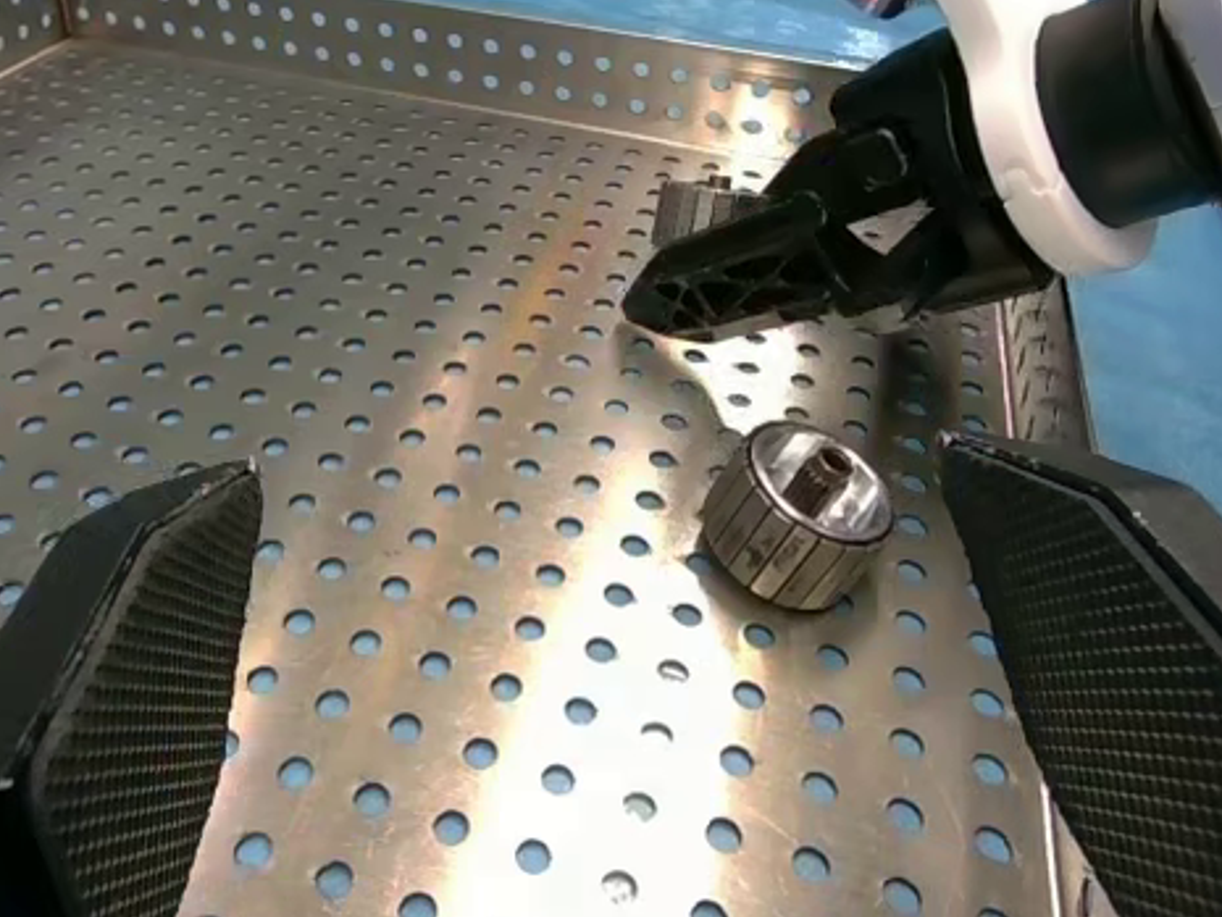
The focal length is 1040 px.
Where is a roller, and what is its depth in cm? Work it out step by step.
Position in the image: (792, 511)
Endpoints: (720, 470), (867, 564)
Size in pixels = sqrt((867 - 720)**2 + (564 - 470)**2) = 174 px
Physical size ~ 3.5 cm
Distance from the camera = focal length * physical size / size in pixels = 1040 * 3.5 / 174 = 20.9 cm
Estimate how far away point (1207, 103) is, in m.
0.181
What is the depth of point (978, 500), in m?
0.099
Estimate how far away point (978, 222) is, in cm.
22.0
